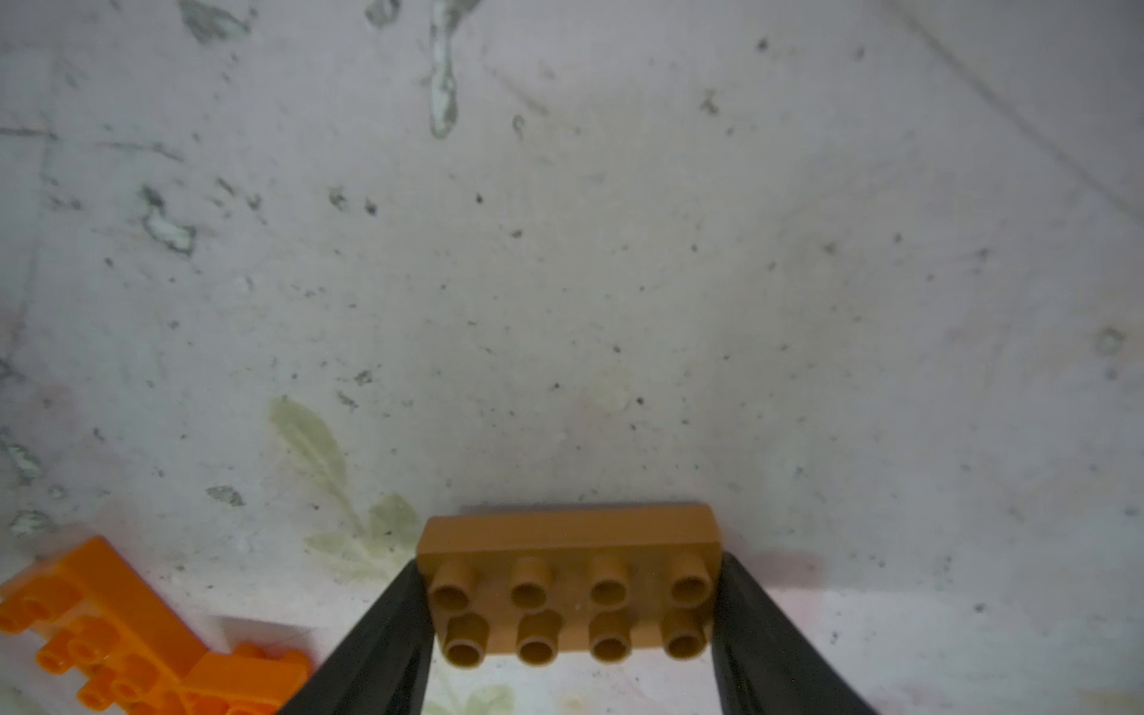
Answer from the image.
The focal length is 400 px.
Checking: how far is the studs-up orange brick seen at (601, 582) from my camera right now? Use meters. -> 0.081 m.
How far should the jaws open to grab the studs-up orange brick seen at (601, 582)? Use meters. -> 0.031 m.
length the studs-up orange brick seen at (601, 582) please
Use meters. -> 0.059 m.
